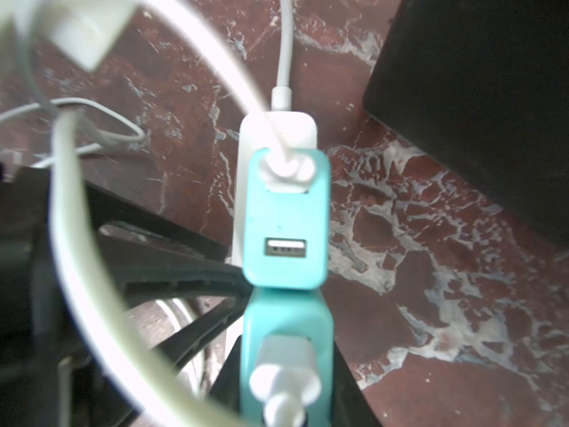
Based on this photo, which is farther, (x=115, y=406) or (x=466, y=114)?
(x=466, y=114)

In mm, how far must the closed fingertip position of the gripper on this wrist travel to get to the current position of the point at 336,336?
54

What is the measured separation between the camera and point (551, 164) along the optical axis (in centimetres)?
9.0

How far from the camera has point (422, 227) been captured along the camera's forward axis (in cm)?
13.9

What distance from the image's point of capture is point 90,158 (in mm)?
154

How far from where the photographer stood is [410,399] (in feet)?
0.435

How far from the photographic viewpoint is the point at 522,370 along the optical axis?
13.0 centimetres

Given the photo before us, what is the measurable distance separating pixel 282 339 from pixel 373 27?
17.4 cm

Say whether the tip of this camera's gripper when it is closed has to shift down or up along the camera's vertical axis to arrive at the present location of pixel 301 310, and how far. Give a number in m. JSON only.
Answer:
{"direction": "up", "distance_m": 0.025}

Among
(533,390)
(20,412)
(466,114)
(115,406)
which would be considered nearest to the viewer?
(20,412)

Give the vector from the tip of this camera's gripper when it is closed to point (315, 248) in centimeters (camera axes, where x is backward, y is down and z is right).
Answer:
(2.8, -4.0, 0.9)

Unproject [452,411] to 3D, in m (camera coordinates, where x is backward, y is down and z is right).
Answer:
(-0.131, 0.099, 0.090)

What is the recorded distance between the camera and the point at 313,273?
0.068 metres

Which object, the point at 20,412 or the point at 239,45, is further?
the point at 239,45

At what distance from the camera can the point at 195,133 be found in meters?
0.151

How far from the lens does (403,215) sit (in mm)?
140

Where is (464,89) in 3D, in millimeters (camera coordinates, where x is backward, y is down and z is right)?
(-87, -42, 65)

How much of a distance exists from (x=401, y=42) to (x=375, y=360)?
0.143 m

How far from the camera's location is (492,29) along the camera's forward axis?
0.066 meters

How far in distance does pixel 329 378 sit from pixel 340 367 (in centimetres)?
1.0

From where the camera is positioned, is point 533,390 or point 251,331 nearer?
point 251,331

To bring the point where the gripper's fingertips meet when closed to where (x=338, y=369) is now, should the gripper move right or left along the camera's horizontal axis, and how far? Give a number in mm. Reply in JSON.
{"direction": "right", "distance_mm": 17}

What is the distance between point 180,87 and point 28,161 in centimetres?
11.2

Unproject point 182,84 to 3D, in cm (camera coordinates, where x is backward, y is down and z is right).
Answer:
(-15.4, -7.8, -6.6)

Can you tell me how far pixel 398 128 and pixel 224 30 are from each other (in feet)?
0.409

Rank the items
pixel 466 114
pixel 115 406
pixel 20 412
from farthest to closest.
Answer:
1. pixel 466 114
2. pixel 115 406
3. pixel 20 412

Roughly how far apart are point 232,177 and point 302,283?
9.7 centimetres
